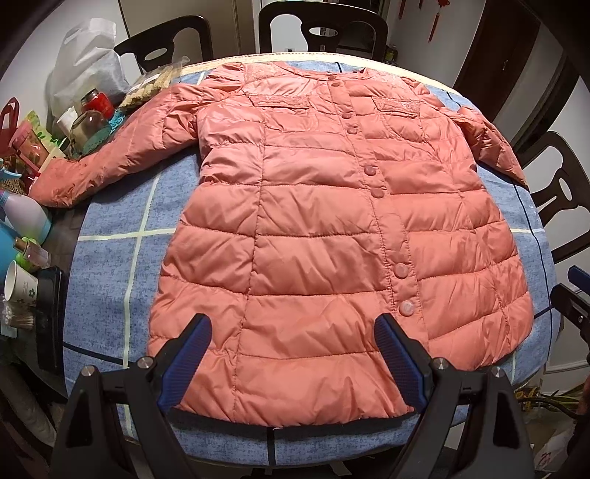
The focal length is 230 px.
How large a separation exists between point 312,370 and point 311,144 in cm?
23.1

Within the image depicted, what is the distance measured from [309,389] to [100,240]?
308mm

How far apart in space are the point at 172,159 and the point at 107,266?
17.4 centimetres

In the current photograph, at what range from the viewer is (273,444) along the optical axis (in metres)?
0.151

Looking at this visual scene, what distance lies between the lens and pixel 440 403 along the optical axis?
48 mm

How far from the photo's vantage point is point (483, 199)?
226 mm

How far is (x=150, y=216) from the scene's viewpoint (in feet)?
0.789

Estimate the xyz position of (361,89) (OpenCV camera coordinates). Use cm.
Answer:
(12.3, -28.9, 31.2)

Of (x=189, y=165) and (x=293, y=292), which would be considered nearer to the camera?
(x=293, y=292)

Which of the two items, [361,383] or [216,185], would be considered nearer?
[361,383]

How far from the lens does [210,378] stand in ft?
0.472

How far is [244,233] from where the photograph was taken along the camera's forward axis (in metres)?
0.205

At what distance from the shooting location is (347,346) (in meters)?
0.168

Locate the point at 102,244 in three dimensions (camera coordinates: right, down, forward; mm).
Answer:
(-253, -10, 225)

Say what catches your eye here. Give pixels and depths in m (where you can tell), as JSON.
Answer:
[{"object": "bottle", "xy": [22, 213]}, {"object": "paper cup", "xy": [18, 283]}, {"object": "white plastic bag", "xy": [84, 63]}, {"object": "dark phone-like slab", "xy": [49, 317]}, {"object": "blue checked cloth", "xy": [110, 258], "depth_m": 0.218}]

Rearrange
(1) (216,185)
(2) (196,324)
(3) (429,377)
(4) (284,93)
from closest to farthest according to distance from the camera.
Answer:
(3) (429,377)
(2) (196,324)
(1) (216,185)
(4) (284,93)

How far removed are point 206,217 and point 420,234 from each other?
0.215 m

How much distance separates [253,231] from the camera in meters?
0.206
